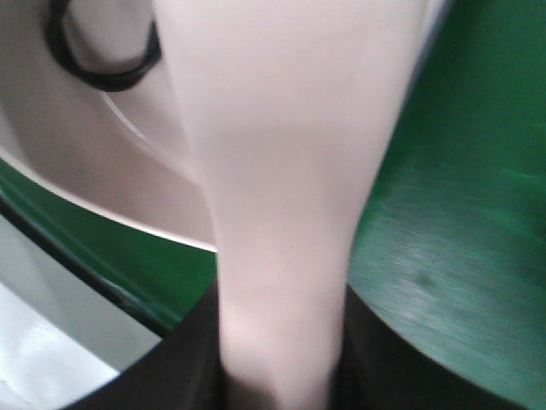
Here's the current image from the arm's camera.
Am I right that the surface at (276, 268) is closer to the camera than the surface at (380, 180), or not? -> Yes.
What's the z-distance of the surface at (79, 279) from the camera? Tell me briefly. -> Approximately 0.241 m.
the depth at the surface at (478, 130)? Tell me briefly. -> 0.179 m.
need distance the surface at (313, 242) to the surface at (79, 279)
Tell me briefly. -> roughly 0.201 m
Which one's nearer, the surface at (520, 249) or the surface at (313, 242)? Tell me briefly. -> The surface at (313, 242), by the look of it.
